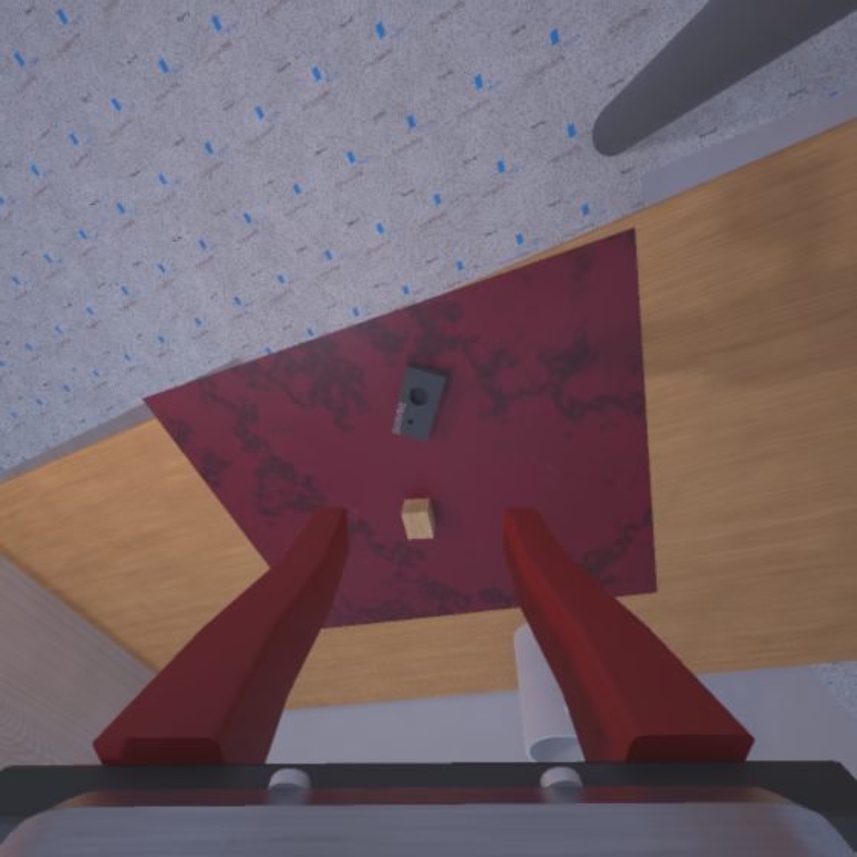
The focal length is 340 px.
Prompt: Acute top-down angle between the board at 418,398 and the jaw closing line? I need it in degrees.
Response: approximately 76 deg

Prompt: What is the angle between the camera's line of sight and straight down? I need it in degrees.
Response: approximately 29 deg

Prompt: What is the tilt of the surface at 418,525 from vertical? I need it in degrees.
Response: approximately 90 deg

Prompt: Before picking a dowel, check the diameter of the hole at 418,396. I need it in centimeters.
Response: approximately 1.7 centimetres

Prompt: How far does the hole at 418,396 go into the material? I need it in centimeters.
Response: approximately 0.8 centimetres

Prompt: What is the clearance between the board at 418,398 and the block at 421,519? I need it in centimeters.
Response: approximately 7.4 centimetres

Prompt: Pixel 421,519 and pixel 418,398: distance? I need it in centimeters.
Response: approximately 12.5 centimetres

